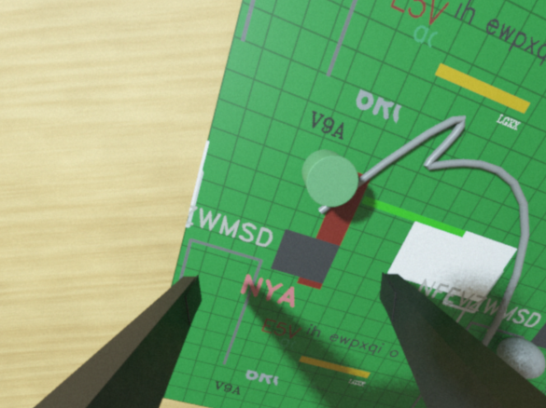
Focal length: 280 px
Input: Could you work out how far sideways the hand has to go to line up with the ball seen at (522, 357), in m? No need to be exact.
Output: 0.16 m to the right
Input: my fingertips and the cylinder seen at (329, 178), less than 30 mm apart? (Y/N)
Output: N
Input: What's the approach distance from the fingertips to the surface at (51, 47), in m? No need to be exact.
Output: 0.04 m
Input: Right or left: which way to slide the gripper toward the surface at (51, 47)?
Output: Left
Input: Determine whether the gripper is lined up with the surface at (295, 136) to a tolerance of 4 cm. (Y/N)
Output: N
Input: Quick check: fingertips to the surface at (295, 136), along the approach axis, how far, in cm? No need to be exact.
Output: 4 cm
